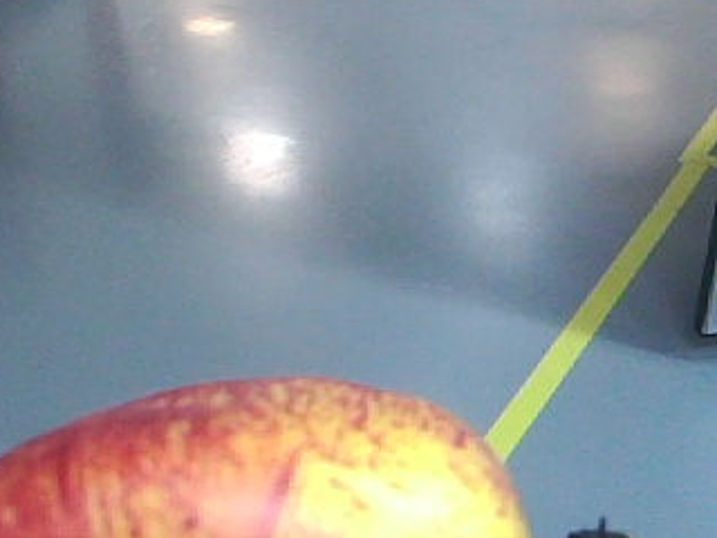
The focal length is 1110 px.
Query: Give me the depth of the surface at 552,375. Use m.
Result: 2.070 metres from the camera.
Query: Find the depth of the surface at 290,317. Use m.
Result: 2.258 metres, roughly.
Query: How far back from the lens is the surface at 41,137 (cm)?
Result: Its depth is about 308.6 centimetres.
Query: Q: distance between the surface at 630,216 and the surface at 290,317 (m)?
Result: I get 0.853 metres.
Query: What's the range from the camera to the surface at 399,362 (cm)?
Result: Roughly 211.3 centimetres.
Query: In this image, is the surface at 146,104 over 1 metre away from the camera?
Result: yes
